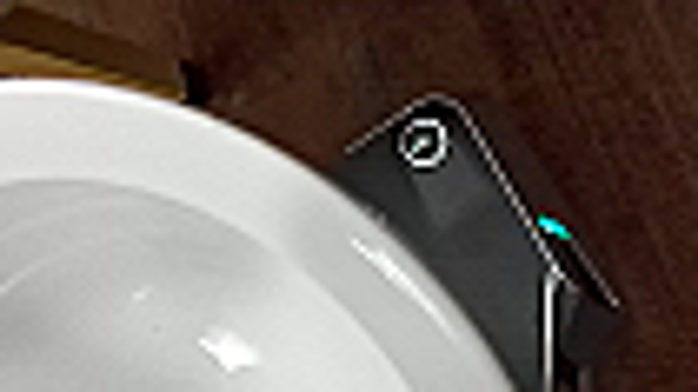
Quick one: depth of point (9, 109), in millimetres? 159mm
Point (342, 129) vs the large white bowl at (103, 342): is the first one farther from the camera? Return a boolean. true
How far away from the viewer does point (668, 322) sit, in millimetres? 811mm
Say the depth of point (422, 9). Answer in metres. 1.002m
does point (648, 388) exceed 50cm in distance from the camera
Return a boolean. true
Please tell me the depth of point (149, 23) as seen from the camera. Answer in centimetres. 131.3cm
